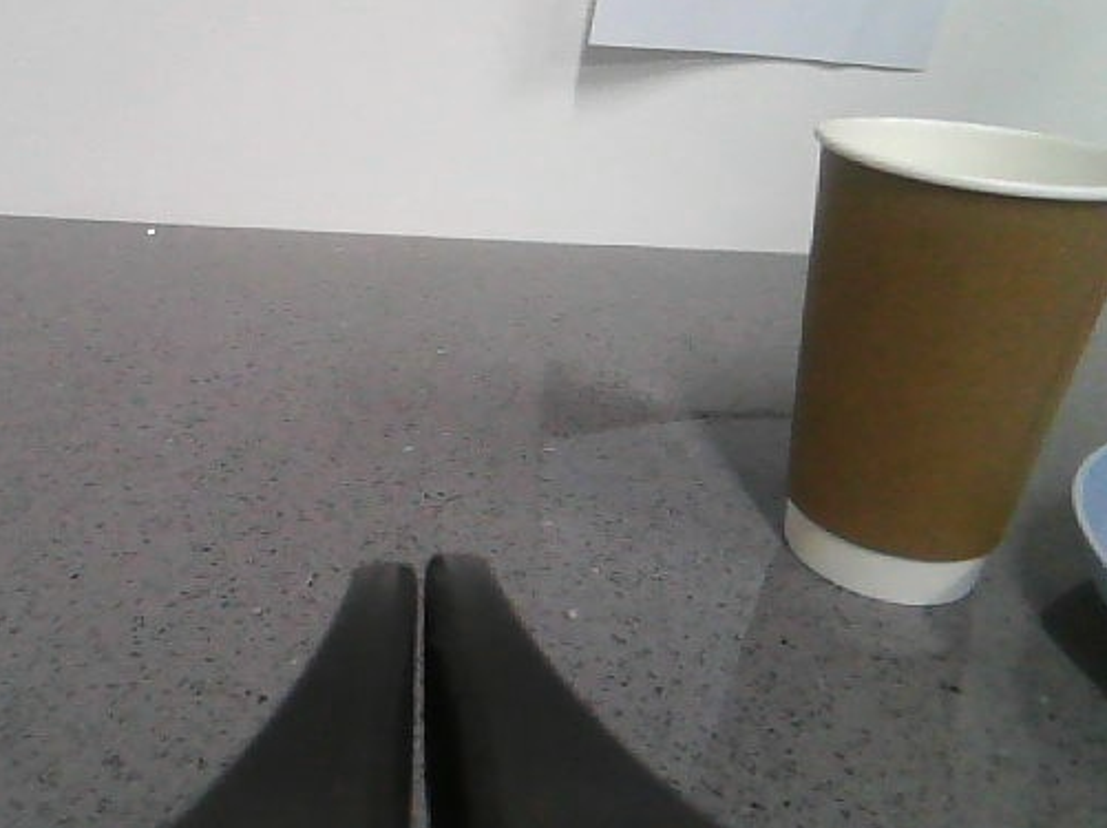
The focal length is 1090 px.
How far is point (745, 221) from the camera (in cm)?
65.5
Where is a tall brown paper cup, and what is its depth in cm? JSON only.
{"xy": [971, 239], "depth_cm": 27.5}
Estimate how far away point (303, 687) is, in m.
0.089
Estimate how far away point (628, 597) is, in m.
0.307
